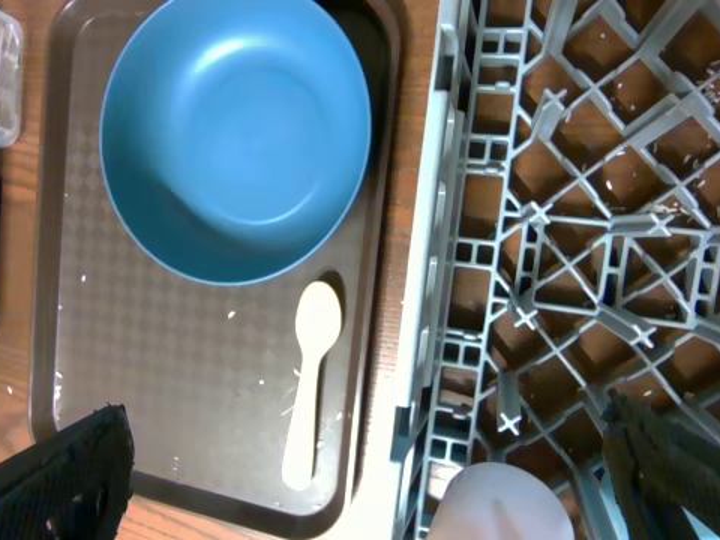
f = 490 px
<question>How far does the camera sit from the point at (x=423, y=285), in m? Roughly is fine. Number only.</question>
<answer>0.25</answer>
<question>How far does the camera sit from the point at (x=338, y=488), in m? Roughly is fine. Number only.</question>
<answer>0.37</answer>
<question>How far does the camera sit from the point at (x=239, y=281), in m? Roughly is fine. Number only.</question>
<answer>0.33</answer>
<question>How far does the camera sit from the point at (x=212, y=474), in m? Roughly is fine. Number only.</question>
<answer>0.40</answer>
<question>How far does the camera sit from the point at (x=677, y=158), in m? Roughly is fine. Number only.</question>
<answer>0.29</answer>
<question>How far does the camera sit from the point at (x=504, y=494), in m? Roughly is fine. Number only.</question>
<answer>0.28</answer>
